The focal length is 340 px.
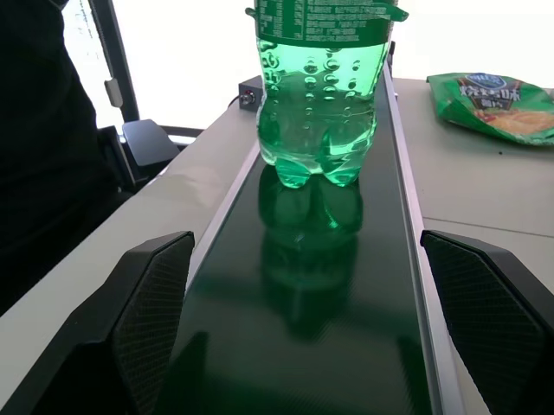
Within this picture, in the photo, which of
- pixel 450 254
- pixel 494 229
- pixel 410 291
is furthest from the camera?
pixel 494 229

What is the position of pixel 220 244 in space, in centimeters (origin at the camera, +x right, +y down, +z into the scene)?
(-2.3, 1.4, 14.0)

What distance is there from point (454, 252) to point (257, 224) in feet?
0.280

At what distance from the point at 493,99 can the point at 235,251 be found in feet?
1.367

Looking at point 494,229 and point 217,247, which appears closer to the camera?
point 217,247

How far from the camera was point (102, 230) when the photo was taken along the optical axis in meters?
0.259

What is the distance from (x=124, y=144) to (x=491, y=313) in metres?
0.717

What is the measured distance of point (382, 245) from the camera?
0.140 m

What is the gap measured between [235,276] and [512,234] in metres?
0.229

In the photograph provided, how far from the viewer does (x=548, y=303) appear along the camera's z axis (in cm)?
6.2

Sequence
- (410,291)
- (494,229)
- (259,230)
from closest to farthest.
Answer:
(410,291), (259,230), (494,229)

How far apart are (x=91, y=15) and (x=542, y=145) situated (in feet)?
3.510

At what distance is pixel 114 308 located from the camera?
0.061 meters

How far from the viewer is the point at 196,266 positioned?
0.129m

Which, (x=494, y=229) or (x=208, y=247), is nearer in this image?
(x=208, y=247)

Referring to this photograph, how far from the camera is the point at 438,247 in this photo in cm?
9.2

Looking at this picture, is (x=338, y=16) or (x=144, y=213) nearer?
(x=338, y=16)

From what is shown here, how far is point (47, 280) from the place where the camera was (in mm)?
217

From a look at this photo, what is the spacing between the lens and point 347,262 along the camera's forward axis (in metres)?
0.132

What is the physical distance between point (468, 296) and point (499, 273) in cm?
1.2

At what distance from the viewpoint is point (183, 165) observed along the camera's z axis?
33.8cm

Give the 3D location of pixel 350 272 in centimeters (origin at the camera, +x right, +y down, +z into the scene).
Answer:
(2.8, 2.4, 12.7)

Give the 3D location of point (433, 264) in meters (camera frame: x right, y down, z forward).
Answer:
(0.044, 0.016, 0.096)
